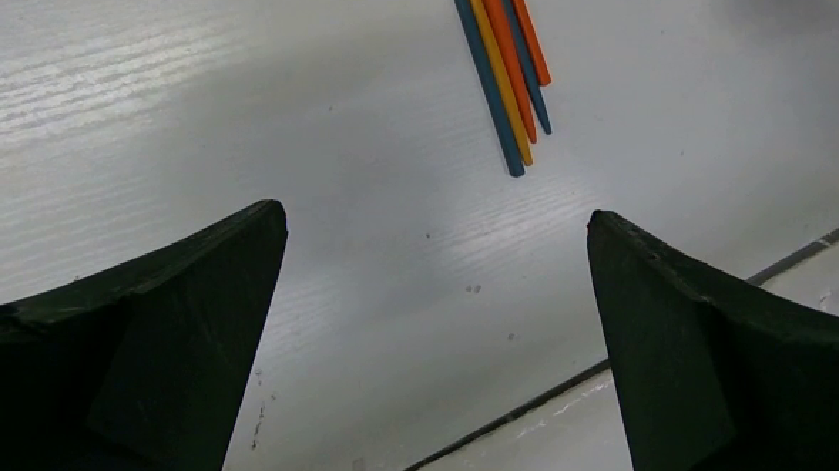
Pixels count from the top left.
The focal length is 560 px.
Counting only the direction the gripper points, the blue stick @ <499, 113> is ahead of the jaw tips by 0.13 metres.
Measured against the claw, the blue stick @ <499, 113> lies right.
